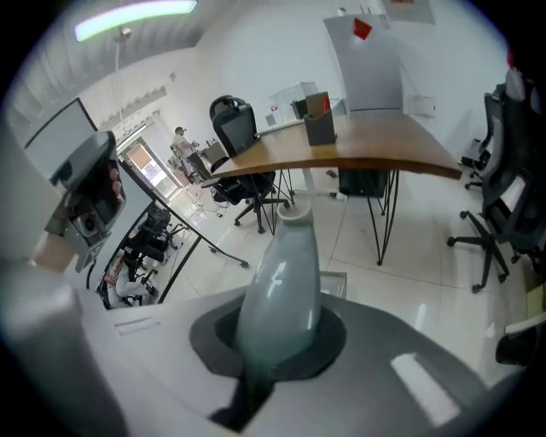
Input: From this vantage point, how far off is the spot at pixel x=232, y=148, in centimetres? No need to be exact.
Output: about 76 centimetres
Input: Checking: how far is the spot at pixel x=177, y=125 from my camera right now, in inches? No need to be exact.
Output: about 109 inches
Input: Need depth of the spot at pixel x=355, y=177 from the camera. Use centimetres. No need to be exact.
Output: about 100 centimetres
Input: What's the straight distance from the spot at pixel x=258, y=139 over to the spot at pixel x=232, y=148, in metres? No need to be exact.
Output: about 0.22 metres
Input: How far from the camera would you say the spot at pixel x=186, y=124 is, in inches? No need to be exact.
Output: about 103 inches
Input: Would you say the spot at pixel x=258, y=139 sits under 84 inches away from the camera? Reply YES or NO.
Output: YES
